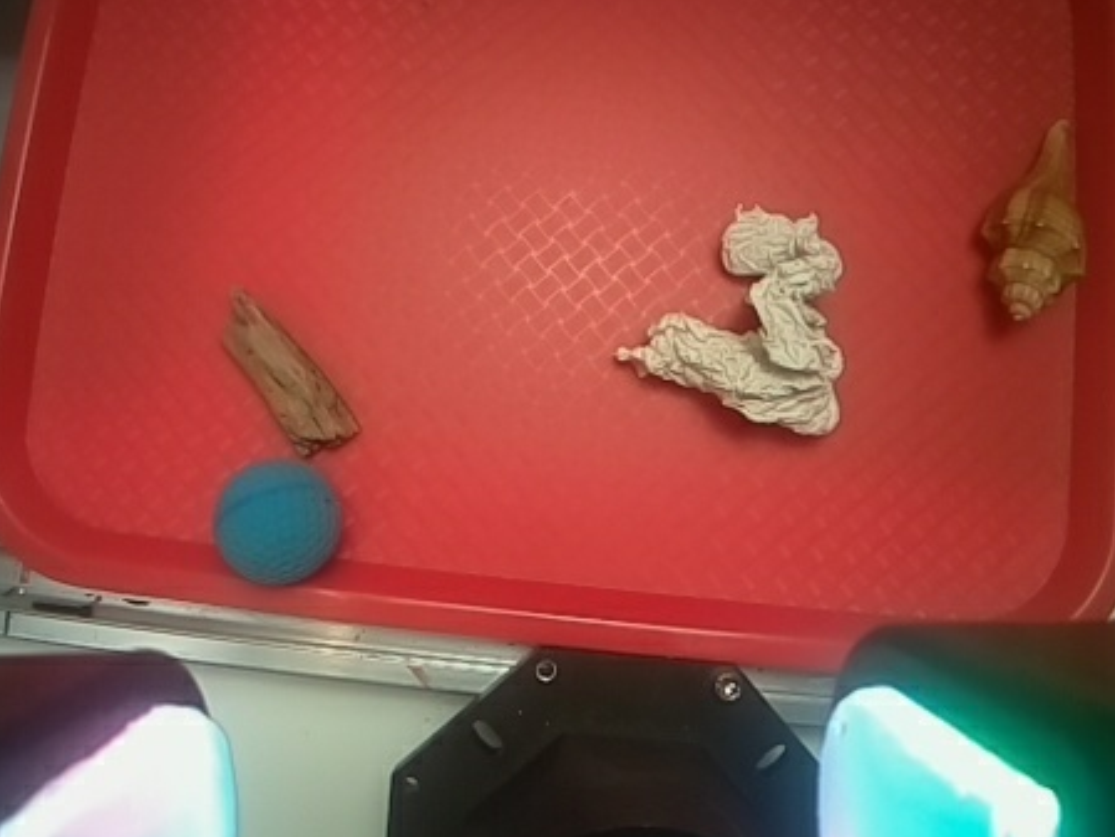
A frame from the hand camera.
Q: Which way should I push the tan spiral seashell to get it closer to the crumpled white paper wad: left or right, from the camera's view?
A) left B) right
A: A
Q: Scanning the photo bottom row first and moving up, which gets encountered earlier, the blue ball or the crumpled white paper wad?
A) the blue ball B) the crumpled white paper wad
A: A
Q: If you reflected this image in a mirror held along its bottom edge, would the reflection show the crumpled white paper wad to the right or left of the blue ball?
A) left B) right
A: B
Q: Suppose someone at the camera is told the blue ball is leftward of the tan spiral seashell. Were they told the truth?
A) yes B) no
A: A
